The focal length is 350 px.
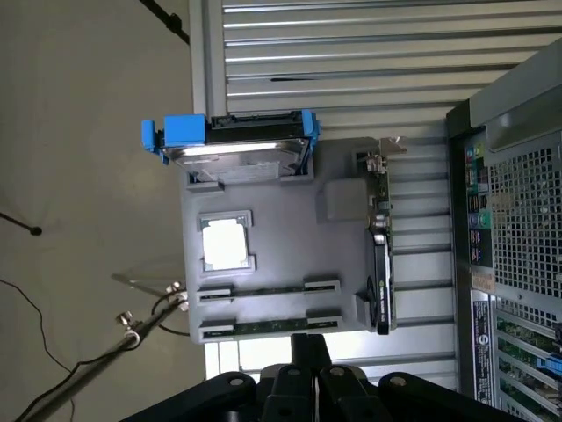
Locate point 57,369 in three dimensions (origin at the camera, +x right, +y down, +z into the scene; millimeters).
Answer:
(-776, 538, 1189)

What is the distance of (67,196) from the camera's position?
122.5 centimetres

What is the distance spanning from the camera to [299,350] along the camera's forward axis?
13.0 cm

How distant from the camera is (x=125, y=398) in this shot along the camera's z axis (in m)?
1.200

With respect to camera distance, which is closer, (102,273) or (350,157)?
(350,157)

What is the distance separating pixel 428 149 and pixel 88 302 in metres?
1.231

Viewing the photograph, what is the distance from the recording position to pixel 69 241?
121.4 centimetres

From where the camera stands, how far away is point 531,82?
0.251 metres

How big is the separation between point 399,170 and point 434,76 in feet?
0.375

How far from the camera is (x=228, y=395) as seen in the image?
0.094 metres

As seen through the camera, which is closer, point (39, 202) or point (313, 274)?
point (313, 274)

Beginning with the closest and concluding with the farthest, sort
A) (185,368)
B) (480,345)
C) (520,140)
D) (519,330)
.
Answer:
(520,140) < (519,330) < (480,345) < (185,368)

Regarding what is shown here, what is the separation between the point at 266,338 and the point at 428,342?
0.177 metres

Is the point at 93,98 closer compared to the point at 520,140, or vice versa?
the point at 520,140

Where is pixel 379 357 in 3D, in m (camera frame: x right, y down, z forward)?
(0.108, 0.154, 0.373)

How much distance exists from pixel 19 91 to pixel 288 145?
1.458 m

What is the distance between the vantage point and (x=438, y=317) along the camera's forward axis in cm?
37.5

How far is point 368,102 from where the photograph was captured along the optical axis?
387 mm

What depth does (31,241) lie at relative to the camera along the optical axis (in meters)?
1.214

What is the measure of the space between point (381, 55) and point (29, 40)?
1.440 metres

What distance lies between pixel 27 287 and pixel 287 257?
124.4 cm

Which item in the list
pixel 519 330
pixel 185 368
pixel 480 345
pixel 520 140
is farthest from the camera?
pixel 185 368

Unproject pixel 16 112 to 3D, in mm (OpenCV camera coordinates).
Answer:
(-964, -376, 1247)
